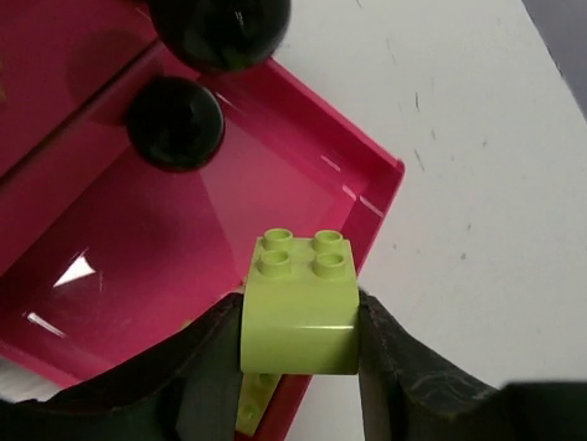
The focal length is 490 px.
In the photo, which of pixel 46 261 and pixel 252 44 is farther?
pixel 46 261

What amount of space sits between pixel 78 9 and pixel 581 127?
1.366ft

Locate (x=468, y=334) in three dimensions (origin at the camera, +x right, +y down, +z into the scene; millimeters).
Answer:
(108, 71, 292)

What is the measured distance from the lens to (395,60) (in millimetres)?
340

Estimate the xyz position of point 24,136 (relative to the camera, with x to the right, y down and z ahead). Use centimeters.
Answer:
(-5.7, -1.8, 10.7)

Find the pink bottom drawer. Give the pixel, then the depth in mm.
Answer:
(117, 246), 226 mm

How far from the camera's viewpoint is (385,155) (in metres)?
0.261

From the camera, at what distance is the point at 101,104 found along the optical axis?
5.23 inches

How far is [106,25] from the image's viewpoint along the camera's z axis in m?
0.105

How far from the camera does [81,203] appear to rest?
222mm

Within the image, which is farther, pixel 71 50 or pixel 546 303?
pixel 546 303

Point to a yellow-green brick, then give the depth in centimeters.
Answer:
(300, 302), 13.3 centimeters

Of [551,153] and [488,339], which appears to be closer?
[488,339]

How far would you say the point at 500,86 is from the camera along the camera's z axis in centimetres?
37.5

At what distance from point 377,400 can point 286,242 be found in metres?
0.076

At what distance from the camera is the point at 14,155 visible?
10.8 centimetres

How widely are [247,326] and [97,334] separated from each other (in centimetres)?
11.4

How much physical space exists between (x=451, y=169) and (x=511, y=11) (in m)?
0.181

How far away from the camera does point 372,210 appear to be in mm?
255
